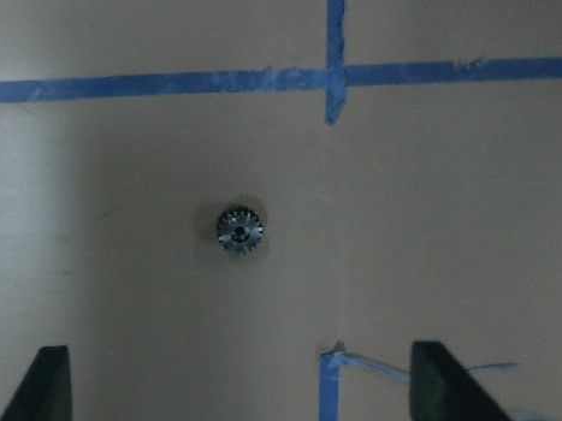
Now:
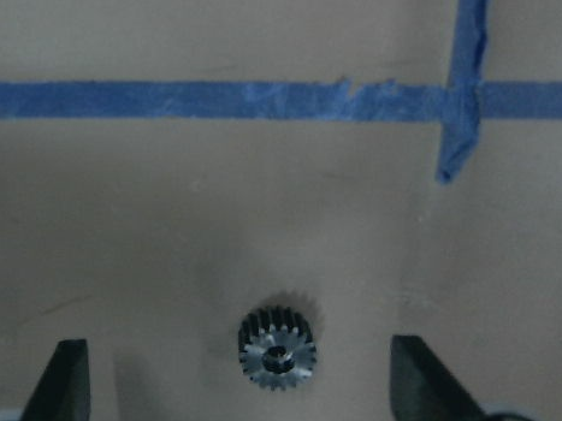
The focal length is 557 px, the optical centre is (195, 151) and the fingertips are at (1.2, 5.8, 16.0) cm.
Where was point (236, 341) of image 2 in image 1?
[215, 229]
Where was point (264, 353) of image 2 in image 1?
[231, 231]
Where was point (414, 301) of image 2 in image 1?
[321, 199]
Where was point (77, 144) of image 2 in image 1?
[118, 113]
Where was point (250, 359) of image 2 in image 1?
[223, 235]
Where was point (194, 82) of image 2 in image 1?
[183, 73]
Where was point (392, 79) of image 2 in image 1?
[295, 66]
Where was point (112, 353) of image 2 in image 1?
[140, 243]
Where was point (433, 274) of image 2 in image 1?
[330, 181]
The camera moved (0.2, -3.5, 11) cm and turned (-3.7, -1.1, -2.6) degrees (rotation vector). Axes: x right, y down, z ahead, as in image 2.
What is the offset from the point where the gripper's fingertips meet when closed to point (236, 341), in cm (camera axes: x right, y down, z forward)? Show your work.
Match in image 1: (215, 229)
Lens distortion: small
Without the rotation = (215, 229) rotated by (3.7, 1.1, 2.6) degrees = (223, 194)
Shift in y = 194 - 341 = -147 px
Pixels from centre = 194 - 151 = 43 px
Depth = (focal length · move down - pixels from centre · move ahead) / shift = (557 · (-3.5) - 43 · 11) / (-147) = (-1949.5 - 473) / (-147) = -2422.5 / (-147) = 16.5 cm
Right of the camera = (x - centre x) · depth / focal length = (236 - 195) · 16.5 / 557 = 1.2 cm
Down from the camera = (y - centre y) · depth / focal length = (341 - 151) · 16.5 / 557 = 5.6 cm
From the fingertips = (right, down, depth) - fingertips = (1.2, 5.6, 16.5) - (1.2, 5.8, 16.0) = (0.0, -0.2, 0.5) cm
Would the fingertips close on that exact spot? yes
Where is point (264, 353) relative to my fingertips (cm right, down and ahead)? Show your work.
Match in image 1: (231, 231)
Lens distortion: small
Without the rotation = (231, 231) rotated by (3.7, 1.1, 2.6) degrees = (239, 196)
Shift in y = 196 - 353 = -157 px
Pixels from centre = 196 - 151 = 45 px
Depth = (focal length · move down - pixels from centre · move ahead) / shift = (557 · (-3.5) - 45 · 11) / (-157) = (-1949.5 - 495) / (-157) = -2444.5 / (-157) = 15.6 cm
Right of the camera = (x - centre x) · depth / focal length = (264 - 195) · 15.6 / 557 = 1.9 cm
Down from the camera = (y - centre y) · depth / focal length = (353 - 151) · 15.6 / 557 = 5.7 cm
From the fingertips = (right, down, depth) - fingertips = (1.9, 5.7, 15.6) - (1.2, 5.8, 16.0) = (0.7, -0.1, -0.4) cm
Would the fingertips close on that exact spot? yes
